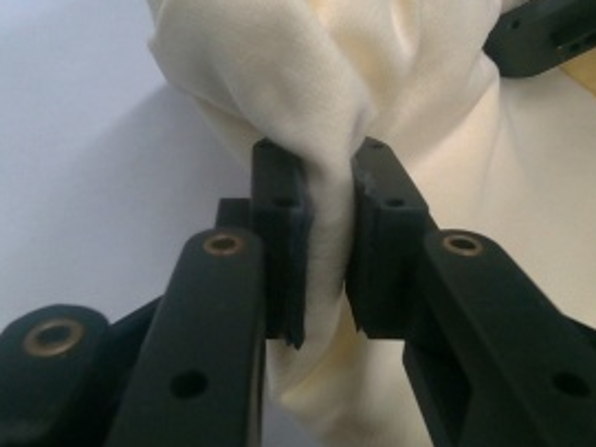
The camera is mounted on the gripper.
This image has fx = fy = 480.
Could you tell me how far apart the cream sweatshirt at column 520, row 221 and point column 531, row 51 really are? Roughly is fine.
6 cm
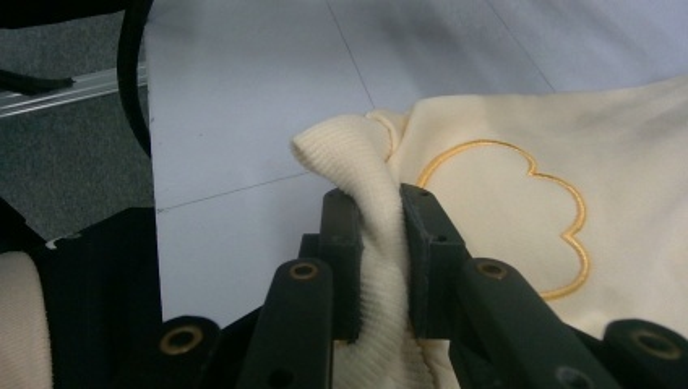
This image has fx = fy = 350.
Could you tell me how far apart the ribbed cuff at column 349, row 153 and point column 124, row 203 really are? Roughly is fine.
94 cm
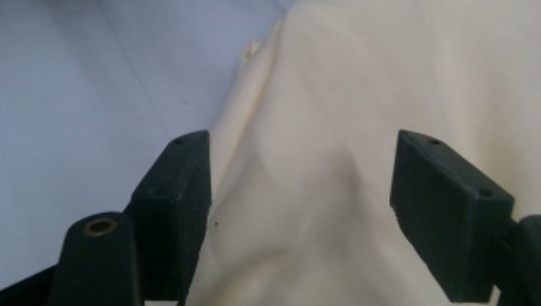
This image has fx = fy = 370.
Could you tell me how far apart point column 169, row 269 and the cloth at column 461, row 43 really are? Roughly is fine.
19 cm
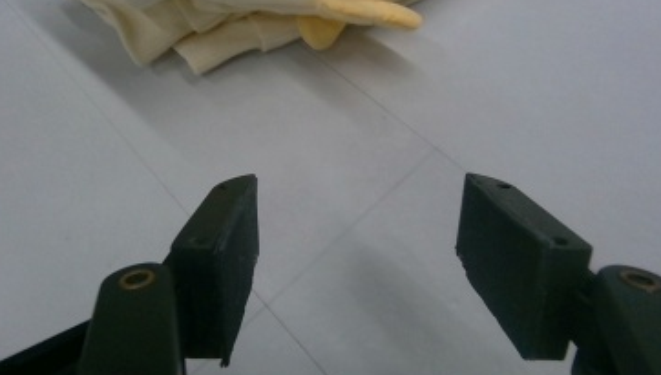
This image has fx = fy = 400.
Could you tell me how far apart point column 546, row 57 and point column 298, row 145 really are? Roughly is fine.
13 cm
